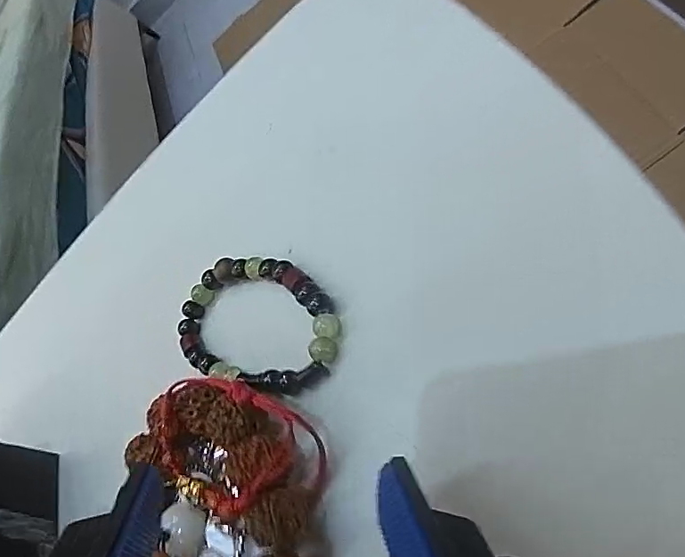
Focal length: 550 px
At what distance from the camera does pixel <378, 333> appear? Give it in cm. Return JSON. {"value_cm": 16.2}
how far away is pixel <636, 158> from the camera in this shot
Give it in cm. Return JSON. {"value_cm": 57.2}
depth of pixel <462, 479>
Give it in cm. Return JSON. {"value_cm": 13.0}
